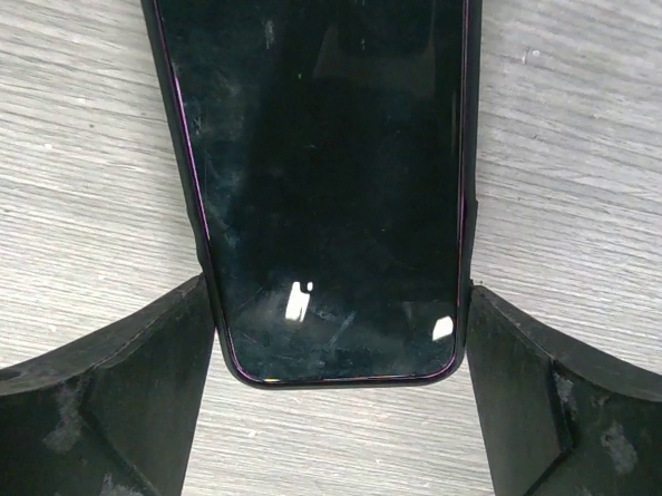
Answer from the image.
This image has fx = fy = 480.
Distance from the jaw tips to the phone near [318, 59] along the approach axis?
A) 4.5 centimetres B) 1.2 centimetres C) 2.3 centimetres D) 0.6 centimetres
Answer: C
